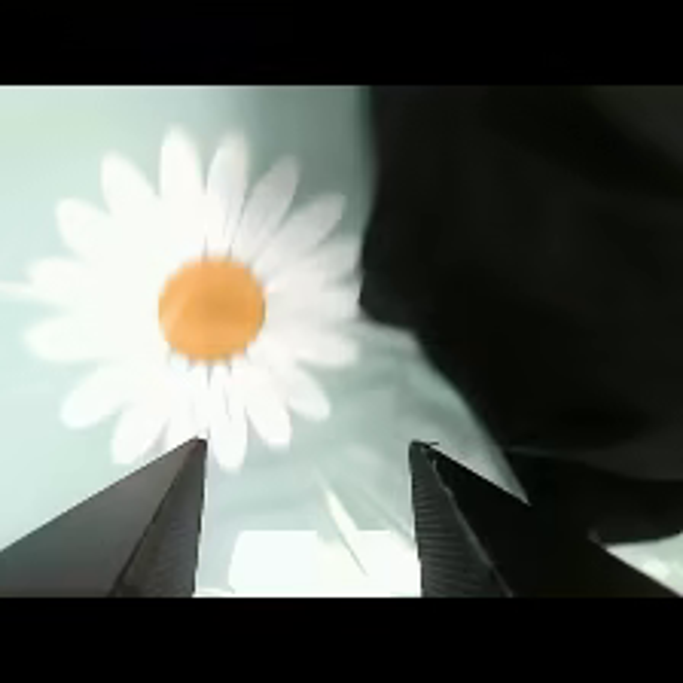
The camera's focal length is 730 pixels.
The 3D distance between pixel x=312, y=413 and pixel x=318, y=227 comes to 7 cm.
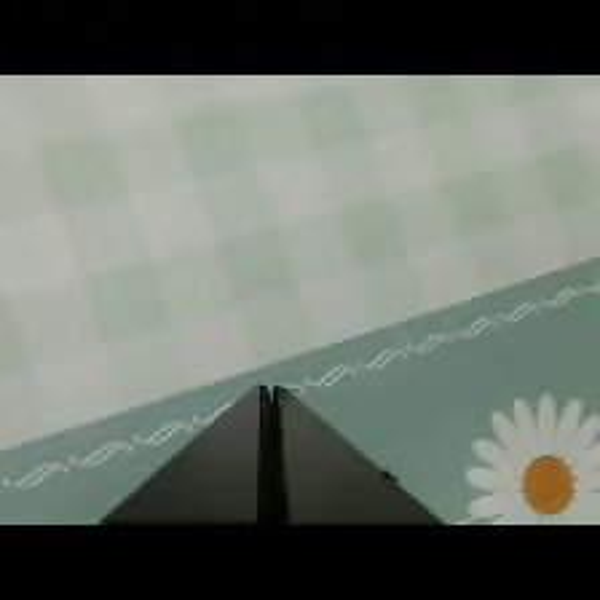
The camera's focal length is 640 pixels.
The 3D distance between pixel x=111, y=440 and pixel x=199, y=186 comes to 15 cm.
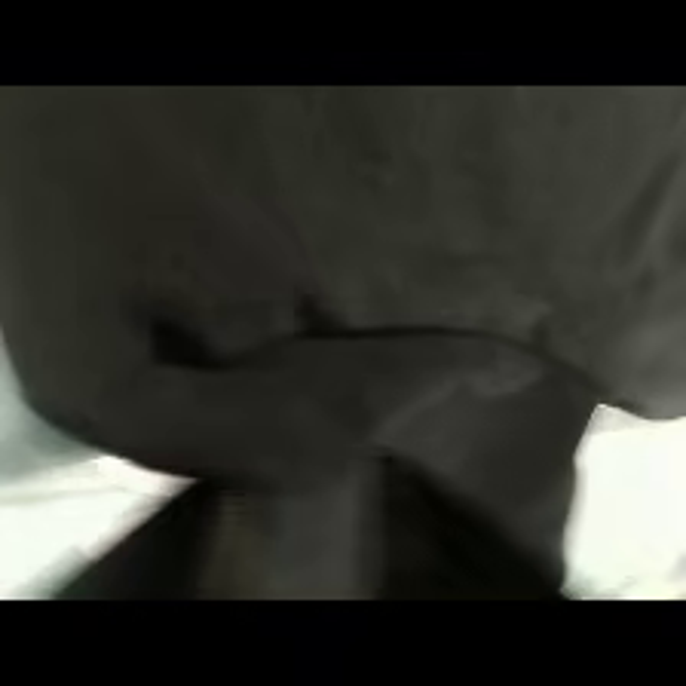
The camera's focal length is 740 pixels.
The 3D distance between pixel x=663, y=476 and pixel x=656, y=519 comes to 4 cm.
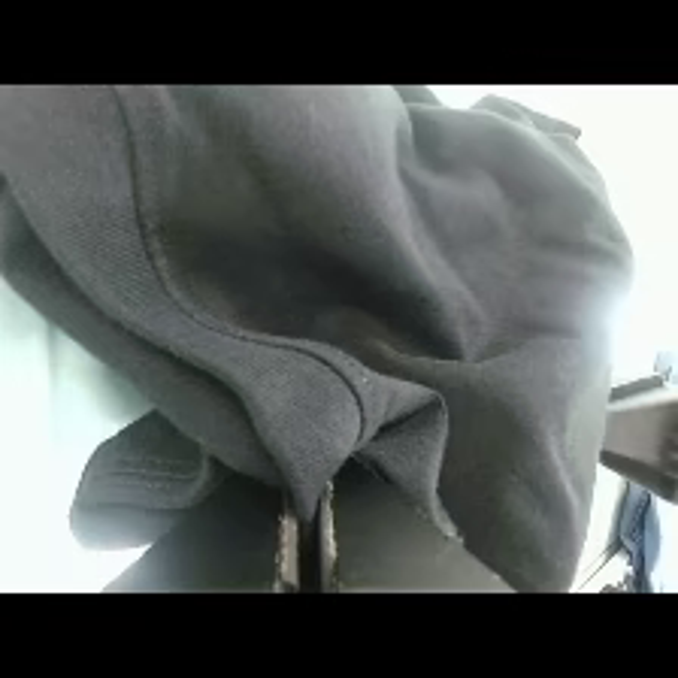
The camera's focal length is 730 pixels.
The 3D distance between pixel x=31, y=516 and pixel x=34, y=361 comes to 4 cm.
